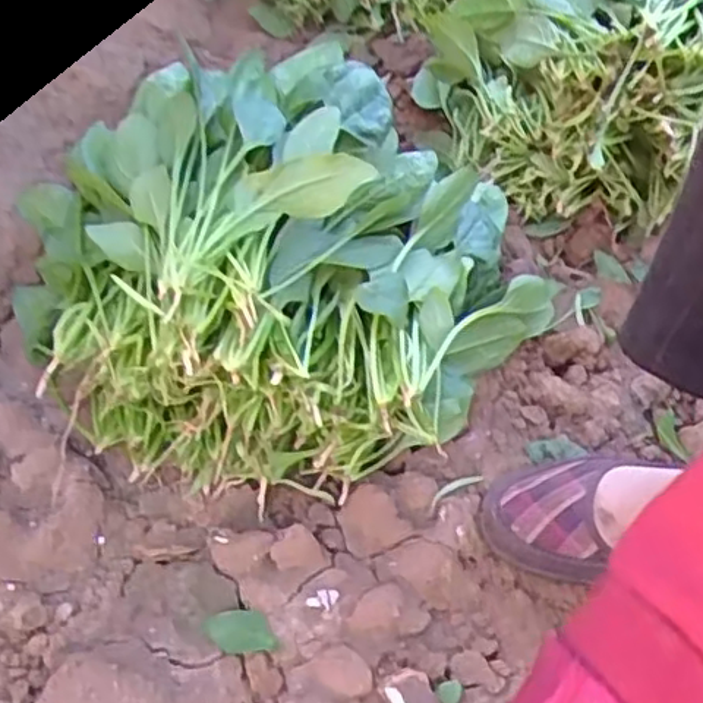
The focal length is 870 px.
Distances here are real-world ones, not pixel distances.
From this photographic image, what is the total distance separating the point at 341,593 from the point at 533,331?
0.28 meters

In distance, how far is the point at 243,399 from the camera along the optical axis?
0.58 metres

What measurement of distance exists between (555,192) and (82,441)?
496mm

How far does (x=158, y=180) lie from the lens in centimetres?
58.7

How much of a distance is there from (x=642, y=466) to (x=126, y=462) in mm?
367

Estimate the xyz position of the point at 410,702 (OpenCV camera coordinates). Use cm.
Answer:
(3.5, 20.5, 50.4)

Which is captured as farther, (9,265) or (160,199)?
(9,265)

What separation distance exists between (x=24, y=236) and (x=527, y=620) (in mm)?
483

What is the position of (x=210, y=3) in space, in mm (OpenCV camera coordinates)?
(-150, -370, 942)

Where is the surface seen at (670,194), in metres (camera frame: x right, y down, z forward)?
(0.307, -0.152, 0.840)

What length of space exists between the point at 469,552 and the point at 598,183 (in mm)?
424

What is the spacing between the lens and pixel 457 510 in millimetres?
593

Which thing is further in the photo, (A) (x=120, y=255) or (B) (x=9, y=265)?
(B) (x=9, y=265)

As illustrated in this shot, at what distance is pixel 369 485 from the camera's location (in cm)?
58.6

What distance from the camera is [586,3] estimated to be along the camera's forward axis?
0.94 m

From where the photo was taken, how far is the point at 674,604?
26.5 centimetres

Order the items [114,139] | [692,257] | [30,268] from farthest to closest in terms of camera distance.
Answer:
1. [30,268]
2. [114,139]
3. [692,257]

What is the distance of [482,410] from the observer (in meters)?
0.67

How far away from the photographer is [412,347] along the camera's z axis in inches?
23.52

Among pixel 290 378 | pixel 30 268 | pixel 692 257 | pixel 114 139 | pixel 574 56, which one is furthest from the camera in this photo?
pixel 574 56

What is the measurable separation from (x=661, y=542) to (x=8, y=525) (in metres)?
0.44

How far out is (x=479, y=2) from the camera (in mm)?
951

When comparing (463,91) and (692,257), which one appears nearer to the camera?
(692,257)
